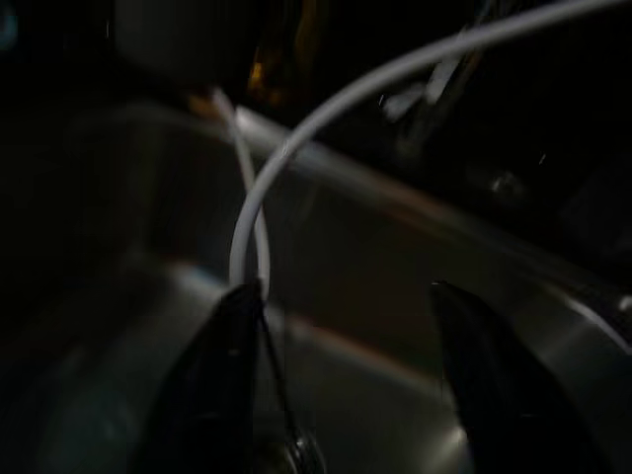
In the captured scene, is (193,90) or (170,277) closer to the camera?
(193,90)

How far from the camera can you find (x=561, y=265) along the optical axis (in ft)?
1.207

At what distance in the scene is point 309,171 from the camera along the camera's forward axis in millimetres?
365

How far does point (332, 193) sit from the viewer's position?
1.212ft

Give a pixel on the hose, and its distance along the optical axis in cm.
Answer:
(297, 138), 25.5 cm

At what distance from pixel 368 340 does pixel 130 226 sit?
10.51 inches

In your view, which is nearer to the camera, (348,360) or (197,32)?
(197,32)

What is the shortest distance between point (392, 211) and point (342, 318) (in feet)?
0.424

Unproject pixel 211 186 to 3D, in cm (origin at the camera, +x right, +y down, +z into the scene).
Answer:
(-9.9, -4.2, 38.3)

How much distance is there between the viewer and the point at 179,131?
0.365m

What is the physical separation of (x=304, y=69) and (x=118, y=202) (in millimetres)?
213

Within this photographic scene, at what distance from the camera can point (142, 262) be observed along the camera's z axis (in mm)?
412

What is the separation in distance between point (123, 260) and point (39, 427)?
15.7 cm

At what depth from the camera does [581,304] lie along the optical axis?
1.185 ft

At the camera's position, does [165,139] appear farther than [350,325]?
No

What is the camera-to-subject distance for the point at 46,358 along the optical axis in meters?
0.320

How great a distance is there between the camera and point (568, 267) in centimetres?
36.8

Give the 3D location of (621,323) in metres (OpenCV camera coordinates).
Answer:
(0.271, 0.083, 0.352)
